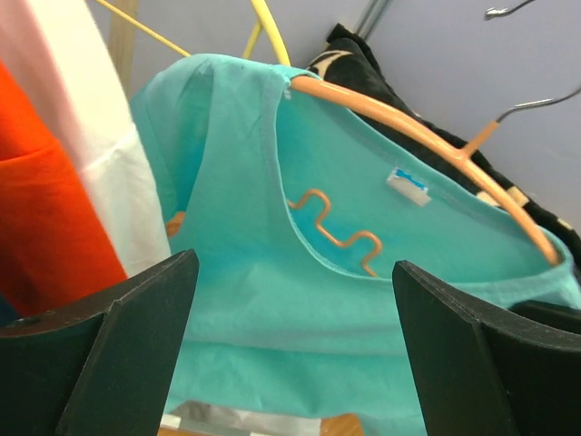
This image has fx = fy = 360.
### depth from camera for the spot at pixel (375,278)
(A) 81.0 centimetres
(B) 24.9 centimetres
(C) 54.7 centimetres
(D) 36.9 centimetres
B

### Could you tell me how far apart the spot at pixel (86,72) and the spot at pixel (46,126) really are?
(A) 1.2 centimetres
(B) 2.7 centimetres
B

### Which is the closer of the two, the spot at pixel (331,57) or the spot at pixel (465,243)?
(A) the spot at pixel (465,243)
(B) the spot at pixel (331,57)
A

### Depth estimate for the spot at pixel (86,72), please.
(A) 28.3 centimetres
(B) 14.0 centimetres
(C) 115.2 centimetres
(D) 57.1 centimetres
B

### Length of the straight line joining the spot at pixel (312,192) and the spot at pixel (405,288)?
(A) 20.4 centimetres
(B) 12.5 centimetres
B

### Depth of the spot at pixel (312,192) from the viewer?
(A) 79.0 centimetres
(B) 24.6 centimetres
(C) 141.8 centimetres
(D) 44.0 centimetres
B

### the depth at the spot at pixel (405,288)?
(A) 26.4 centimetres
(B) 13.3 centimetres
B

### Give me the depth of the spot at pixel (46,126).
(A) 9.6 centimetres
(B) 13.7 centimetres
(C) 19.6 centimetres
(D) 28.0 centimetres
B

